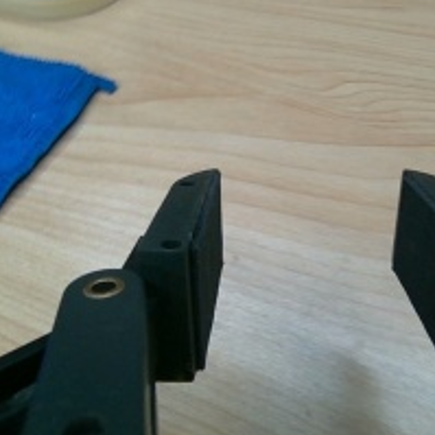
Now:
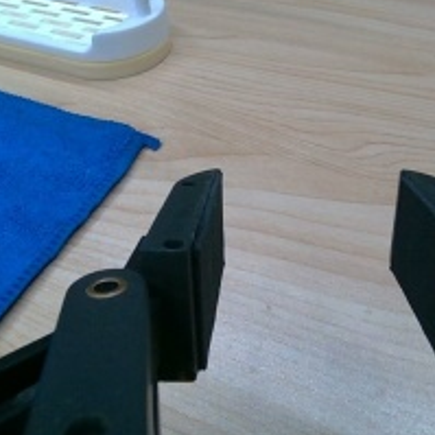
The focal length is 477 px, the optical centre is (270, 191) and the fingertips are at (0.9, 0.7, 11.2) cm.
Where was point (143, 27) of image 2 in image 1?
out of view
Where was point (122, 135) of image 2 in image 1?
[73, 77]
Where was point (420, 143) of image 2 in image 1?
[401, 80]
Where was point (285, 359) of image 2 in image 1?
[254, 313]
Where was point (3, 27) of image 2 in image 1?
out of view
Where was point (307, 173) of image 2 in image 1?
[278, 115]
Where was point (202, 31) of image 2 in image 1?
out of view
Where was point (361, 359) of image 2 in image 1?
[338, 310]
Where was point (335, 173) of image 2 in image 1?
[309, 114]
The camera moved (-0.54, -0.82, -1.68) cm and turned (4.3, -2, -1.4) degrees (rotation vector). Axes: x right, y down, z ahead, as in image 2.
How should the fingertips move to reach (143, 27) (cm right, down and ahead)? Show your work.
In image 1: out of view, so can't triangulate
Depth ≈ 24.8 cm
Right of the camera = (x − centre x) × depth ÷ focal length = (143 − 270) × 24.8 ÷ 477 = -6.6 cm
Down from the camera = (y − centre y) × depth ÷ focal length = (27 − 191) × 24.8 ÷ 477 = -8.5 cm
Offset = (right, down, depth) − fingertips = (-6.6, -8.5, 24.8) − (0.9, 0.7, 11.2) = (-7.5, -9.2, 13.6) cm
Between the fingers? no
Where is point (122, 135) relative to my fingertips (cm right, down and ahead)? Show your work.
In image 1: (73, 77)
Lens distortion: small
Without the rotation = (73, 77) rotated by (-4.3, 2, 1.4) degrees = (97, 111)
Disparity in x = 97 − 122 = -25 px
Pixels from centre = 97 − 270 = -173 px
Depth = (focal length × move right − pixels from centre × move ahead) ÷ disparity = (477 × (-0.54) − (-173) × (-1.68)) ÷ (-25) = (-257.58 − 290.64) ÷ (-25) = -548.22 ÷ (-25) = 21.9 cm
Right of the camera = (x − centre x) × depth ÷ focal length = (122 − 270) × 21.9 ÷ 477 = -6.8 cm
Down from the camera = (y − centre y) × depth ÷ focal length = (135 − 191) × 21.9 ÷ 477 = -2.6 cm
Offset = (right, down, depth) − fingertips = (-6.8, -2.6, 21.9) − (0.9, 0.7, 11.2) = (-7.7, -3.3, 10.7) cm
Between the fingers? no
